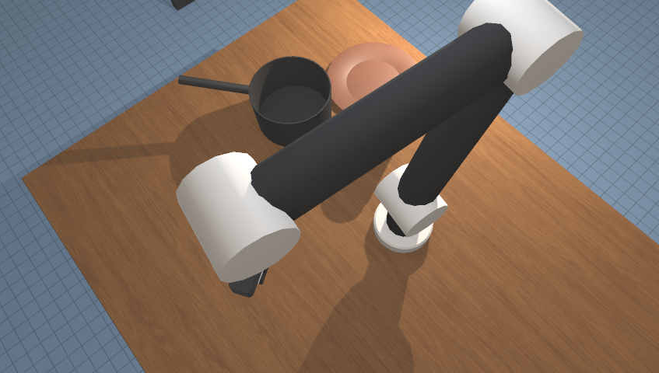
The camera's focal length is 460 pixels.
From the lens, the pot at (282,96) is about 1.23 m away.
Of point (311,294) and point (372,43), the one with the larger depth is point (372,43).
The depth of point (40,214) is 1.78 m.
